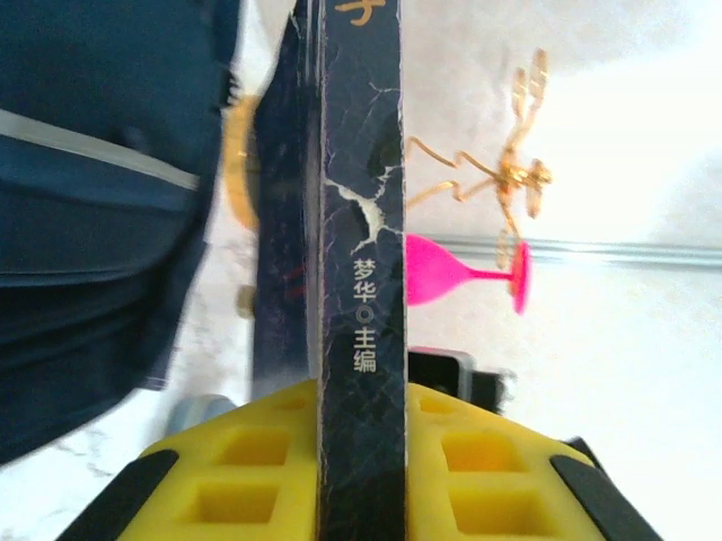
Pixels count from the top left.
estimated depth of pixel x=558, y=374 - 31 inches
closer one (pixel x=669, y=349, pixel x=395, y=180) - pixel x=395, y=180
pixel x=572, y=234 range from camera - 32 inches
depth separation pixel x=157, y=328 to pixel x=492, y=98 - 13 inches
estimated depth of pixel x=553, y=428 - 29 inches
